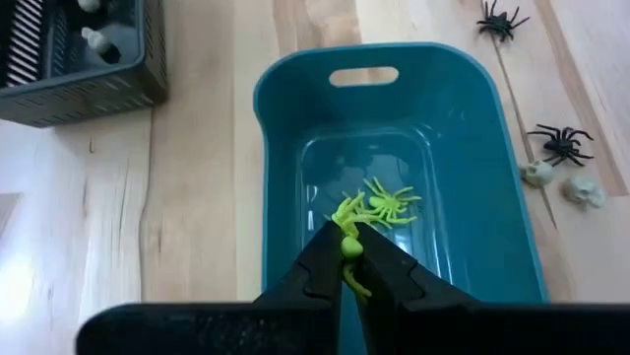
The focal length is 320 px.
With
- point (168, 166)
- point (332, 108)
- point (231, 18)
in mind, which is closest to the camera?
point (332, 108)

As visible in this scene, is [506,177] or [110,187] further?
[110,187]

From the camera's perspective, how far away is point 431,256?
165 millimetres

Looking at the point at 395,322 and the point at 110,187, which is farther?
the point at 110,187

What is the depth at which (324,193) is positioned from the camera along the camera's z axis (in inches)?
7.05

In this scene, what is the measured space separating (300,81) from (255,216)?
0.259 feet

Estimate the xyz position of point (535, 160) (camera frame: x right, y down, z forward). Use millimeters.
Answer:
(125, -12, 181)

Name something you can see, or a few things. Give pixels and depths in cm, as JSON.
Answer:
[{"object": "lime green spider", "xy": [347, 245], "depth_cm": 8.8}]

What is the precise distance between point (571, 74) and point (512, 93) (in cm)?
4.0

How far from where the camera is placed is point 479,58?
0.205 m

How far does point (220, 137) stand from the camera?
0.652ft

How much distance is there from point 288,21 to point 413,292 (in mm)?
213

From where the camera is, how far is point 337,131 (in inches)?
7.38

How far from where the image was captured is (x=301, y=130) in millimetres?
180

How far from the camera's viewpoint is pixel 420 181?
0.177m

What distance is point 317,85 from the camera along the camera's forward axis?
0.514 feet

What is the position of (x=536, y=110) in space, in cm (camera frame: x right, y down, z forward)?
(13.3, -4.2, 19.1)

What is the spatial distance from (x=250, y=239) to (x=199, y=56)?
0.434 feet
